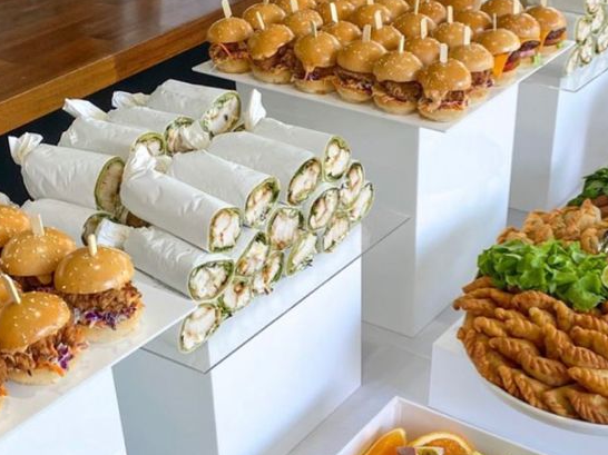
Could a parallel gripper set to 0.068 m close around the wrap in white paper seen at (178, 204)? yes
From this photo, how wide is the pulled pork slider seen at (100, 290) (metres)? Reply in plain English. Just about 0.06 m.
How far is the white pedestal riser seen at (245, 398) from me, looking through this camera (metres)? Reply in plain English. Estimated at 1.39 m.
